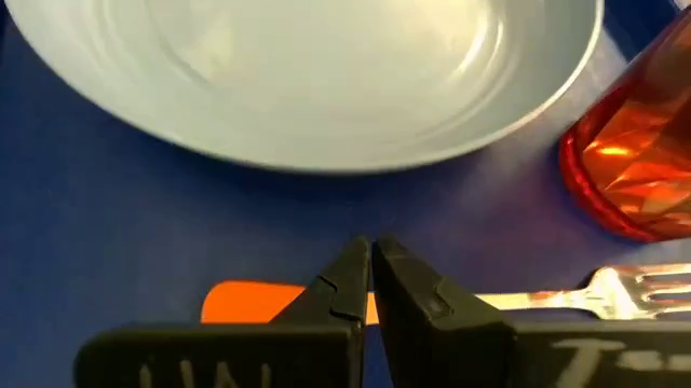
How far does the camera sit from the point at (341, 80)?
A: 158 mm
B: 264 mm
A
How far does the camera sit from the point at (77, 179)?
A: 128 mm
B: 566 mm
C: 269 mm
D: 1190 mm
A
How far does the camera sit from the point at (541, 269)?
A: 138 mm
B: 220 mm
C: 349 mm
A
